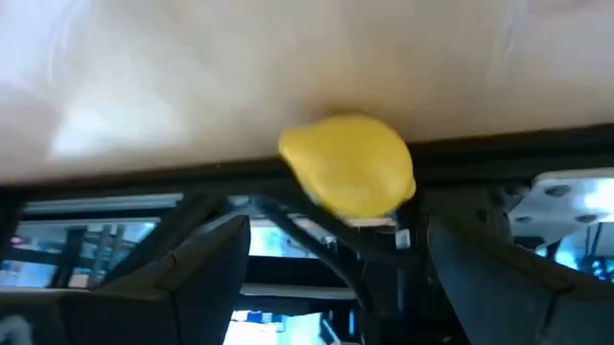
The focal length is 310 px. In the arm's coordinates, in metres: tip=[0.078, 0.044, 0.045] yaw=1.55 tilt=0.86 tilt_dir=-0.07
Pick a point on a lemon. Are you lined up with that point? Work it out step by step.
Lemon: at (347, 165)
Spot straight below the gripper: (341, 138)
Error right in the picture ≈ 0.003 m
Error up in the picture ≈ -0.005 m
Picture right, in the arm's axes = (cos(yaw), sin(yaw)) = (cos(1.55), sin(1.55)) = (0.021, 1.000)
Picture up, in the arm's axes = (-sin(yaw), cos(yaw)) = (-1.000, 0.021)
Move = error right · picture right + error up · picture up = 0.003 · (0.021, 1.000) + (-0.005) · (-1.000, 0.021) = (0.005, 0.003) m
Goal = tip + move = (0.078, 0.044) + (0.005, 0.003) = (0.083, 0.047) m
Length of the move = √(0.005² + 0.003²) = 0.006 m
Lined up (within 0.02 m)? 0.006 < 0.02, so yes
